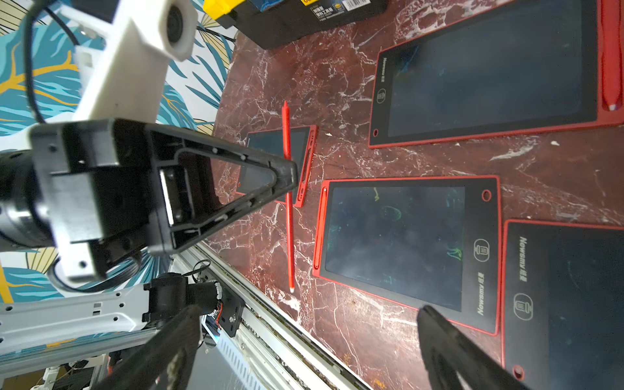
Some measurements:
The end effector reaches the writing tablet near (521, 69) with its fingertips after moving 218 mm right, 93 mm up and 192 mm forward.
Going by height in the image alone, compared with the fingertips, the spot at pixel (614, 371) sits lower.
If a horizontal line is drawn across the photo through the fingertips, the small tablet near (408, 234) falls above it.
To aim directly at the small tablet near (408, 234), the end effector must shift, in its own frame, down.
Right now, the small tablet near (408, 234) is 211 mm from the gripper tips.
